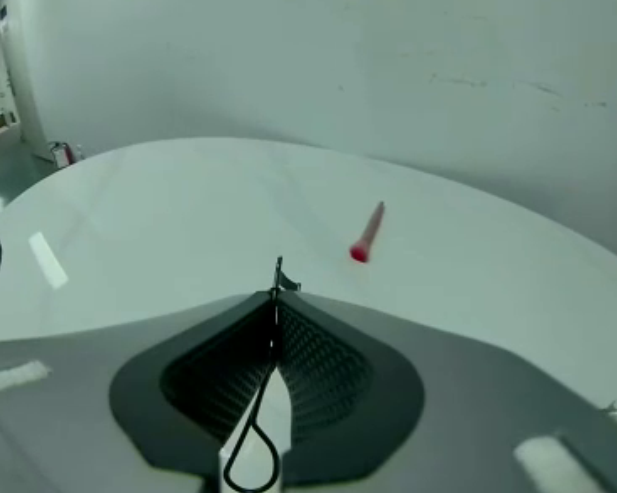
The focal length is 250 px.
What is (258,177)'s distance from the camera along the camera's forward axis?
0.394 meters

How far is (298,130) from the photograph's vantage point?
1.602 feet

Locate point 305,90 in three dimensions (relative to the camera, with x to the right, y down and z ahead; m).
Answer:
(-0.001, -0.296, 0.426)

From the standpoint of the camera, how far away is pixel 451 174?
0.416 meters

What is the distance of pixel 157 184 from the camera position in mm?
364

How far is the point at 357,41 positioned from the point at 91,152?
1.539 metres

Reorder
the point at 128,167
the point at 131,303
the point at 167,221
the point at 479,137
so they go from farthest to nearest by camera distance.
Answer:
the point at 128,167, the point at 479,137, the point at 167,221, the point at 131,303

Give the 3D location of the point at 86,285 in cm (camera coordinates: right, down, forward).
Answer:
(-22.4, 5.5, 21.6)

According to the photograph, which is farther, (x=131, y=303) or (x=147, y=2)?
(x=147, y=2)

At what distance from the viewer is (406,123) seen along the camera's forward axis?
394 mm

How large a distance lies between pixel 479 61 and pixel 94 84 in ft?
4.425

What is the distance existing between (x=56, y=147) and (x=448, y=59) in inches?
88.67

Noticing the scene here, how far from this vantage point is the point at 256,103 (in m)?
0.487

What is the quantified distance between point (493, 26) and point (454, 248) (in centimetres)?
32.6

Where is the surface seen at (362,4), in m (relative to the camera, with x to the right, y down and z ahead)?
(0.101, -0.376, 0.289)

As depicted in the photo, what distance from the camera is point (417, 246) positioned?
29.4 centimetres

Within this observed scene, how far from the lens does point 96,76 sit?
69.5 cm

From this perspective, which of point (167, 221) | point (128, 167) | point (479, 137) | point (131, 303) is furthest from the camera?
point (128, 167)

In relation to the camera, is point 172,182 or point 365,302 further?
point 172,182

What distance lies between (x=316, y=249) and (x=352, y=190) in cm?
13.5

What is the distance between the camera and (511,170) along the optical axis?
367 mm

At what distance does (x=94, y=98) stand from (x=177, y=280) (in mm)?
1202

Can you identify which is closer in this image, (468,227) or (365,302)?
(365,302)
